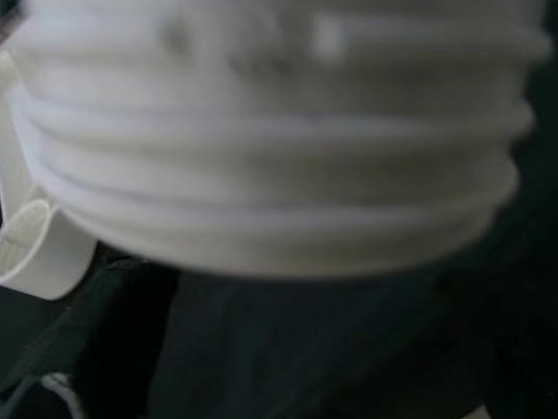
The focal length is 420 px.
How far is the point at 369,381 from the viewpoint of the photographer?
0.163 m

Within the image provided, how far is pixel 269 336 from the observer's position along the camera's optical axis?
0.196 m

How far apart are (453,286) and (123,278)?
0.069 meters

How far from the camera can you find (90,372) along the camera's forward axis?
60 mm

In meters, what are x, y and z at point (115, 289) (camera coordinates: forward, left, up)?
(0.073, 0.029, -0.014)

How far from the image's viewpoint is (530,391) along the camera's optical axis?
6.6cm

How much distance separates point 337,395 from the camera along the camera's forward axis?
0.166 metres

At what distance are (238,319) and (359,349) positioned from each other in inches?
2.64

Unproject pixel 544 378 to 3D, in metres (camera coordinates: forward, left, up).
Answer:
(0.064, -0.042, -0.027)

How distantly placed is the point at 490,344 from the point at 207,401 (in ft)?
0.500

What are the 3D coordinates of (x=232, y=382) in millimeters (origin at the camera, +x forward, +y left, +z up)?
(193, 22, -81)

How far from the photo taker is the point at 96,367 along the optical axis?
61mm

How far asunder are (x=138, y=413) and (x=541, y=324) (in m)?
0.071

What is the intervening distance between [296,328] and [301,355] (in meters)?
0.014

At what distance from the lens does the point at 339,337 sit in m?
0.178

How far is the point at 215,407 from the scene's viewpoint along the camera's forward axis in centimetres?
19.0

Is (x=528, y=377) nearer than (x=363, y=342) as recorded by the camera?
Yes

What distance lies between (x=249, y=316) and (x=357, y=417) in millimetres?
71

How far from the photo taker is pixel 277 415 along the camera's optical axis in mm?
173
